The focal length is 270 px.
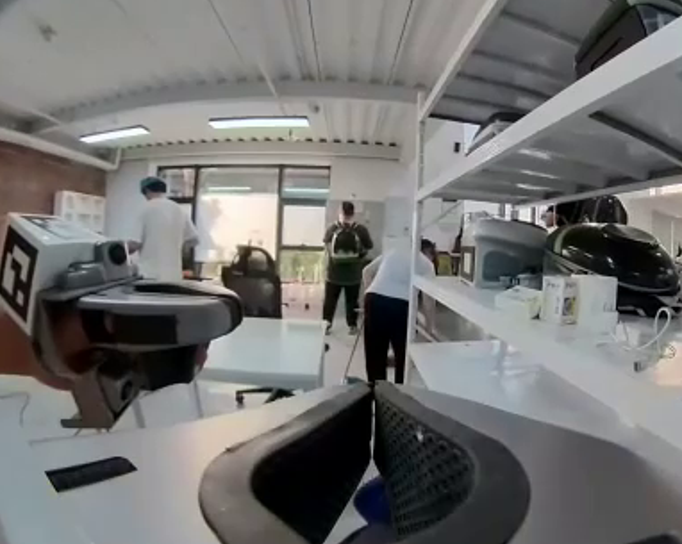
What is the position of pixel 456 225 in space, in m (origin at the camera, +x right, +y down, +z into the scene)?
(2.088, -0.839, 4.569)

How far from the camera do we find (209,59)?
2129 millimetres

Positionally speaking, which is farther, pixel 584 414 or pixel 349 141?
pixel 349 141

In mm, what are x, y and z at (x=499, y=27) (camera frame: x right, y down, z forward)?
(457, -738, 543)

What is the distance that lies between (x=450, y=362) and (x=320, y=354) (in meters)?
0.617

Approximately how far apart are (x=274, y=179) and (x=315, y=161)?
0.862 meters

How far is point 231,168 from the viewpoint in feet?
16.001

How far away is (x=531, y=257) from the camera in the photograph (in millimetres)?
832

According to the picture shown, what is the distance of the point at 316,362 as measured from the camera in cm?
93.5

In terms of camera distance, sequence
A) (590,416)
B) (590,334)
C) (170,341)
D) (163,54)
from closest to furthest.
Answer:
(170,341)
(590,334)
(590,416)
(163,54)

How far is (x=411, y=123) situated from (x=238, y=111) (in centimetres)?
245.6

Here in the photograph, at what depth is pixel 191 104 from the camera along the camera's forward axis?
2.648m

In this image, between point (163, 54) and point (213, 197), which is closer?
point (163, 54)

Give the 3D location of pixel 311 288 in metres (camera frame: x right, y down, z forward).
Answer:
(-0.545, 0.299, 4.985)

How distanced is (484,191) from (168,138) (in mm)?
5396

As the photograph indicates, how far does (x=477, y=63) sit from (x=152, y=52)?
2.932m

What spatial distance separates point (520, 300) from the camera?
1.755ft

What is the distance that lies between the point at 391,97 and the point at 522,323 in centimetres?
286.2

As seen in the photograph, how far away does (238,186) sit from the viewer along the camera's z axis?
4.913m

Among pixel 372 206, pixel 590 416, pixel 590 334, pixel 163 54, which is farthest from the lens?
pixel 372 206

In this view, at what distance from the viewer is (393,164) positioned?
14.850 feet

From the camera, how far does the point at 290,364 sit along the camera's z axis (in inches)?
35.96

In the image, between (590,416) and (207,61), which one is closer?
(590,416)
